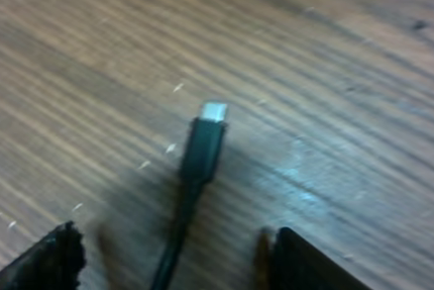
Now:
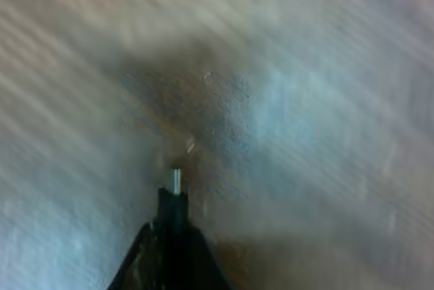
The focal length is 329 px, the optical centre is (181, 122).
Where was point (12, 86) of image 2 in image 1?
[22, 118]
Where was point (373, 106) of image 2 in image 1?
[322, 96]
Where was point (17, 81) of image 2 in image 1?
[27, 113]
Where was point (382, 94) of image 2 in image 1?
[326, 85]
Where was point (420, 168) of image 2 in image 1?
[375, 142]
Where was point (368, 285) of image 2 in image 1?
[356, 259]
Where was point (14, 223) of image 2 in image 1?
[20, 237]
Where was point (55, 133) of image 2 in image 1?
[56, 152]
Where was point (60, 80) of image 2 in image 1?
[61, 108]
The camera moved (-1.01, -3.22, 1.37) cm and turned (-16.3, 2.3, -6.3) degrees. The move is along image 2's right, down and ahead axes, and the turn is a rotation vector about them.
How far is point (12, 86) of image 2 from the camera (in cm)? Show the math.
Match in image 1: (22, 118)
Lens distortion: small
With the camera's turn undone = (22, 118) rotated by (16.3, -2.3, 6.3) degrees = (3, 0)
Disparity in y = 0 − 86 = -86 px
Pixels from centre = 0 − 122 = -122 px
Depth = (focal length × move down − pixels from centre × move ahead) / disparity = (329 × (-3.22) − (-122) × 1.37) / (-86) = (-1059.38 − (-167.14)) / (-86) = -892.24 / (-86) = 10.4 cm
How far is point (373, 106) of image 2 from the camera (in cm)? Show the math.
Match in image 1: (322, 96)
Lens distortion: small
With the camera's turn undone = (322, 96) rotated by (16.3, -2.3, 6.3) degrees = (322, 15)
Disparity in y = 15 − 106 = -91 px
Pixels from centre = 15 − 122 = -107 px
Depth = (focal length × move down − pixels from centre × move ahead) / disparity = (329 × (-3.22) − (-107) × 1.37) / (-91) = (-1059.38 − (-146.59)) / (-91) = -912.79 / (-91) = 10.0 cm
